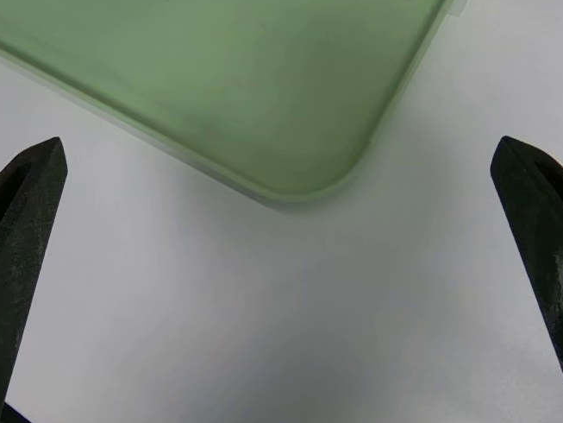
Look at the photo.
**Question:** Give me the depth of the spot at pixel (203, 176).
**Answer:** 25.8 centimeters

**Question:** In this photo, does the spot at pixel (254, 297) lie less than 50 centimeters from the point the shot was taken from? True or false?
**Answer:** true

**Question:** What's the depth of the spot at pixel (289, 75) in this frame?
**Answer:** 25.6 centimeters

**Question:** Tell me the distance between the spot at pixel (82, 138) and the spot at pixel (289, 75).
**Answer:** 10.7 centimeters

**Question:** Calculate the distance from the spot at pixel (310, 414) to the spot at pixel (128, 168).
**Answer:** 13.7 centimeters

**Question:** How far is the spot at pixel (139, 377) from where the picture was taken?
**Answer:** 24.8 centimeters

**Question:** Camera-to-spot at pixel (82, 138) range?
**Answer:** 27.0 centimeters

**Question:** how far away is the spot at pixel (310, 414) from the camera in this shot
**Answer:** 23.5 centimeters

